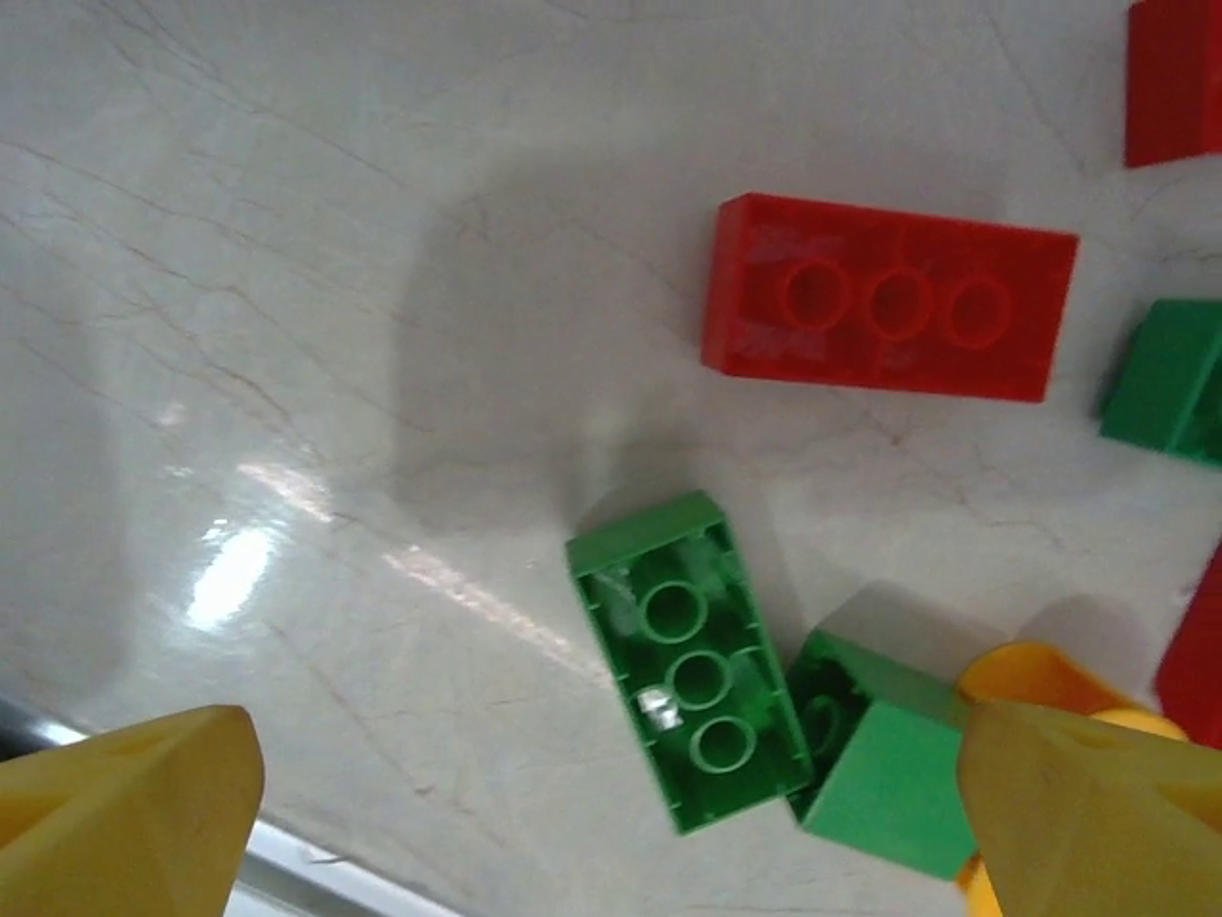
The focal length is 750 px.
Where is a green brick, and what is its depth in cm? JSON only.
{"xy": [881, 721], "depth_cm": 14.4}
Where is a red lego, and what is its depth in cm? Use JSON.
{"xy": [833, 295], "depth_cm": 13.5}
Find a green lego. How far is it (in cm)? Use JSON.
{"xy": [659, 577], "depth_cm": 14.4}
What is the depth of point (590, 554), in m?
0.148
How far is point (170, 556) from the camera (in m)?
0.152
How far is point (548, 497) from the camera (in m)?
0.158
